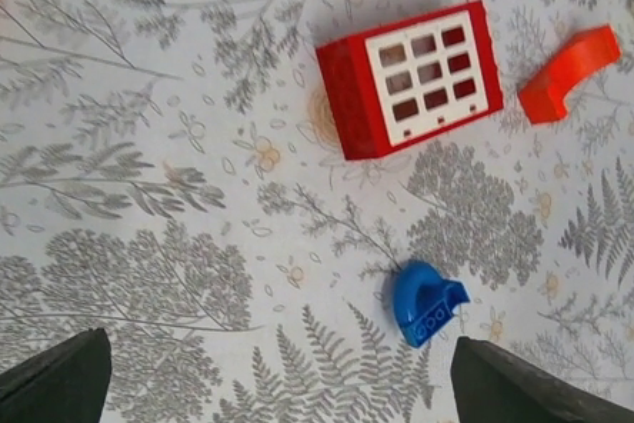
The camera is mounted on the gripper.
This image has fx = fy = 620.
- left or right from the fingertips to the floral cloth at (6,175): Left.
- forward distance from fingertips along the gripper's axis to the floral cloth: 5 inches.
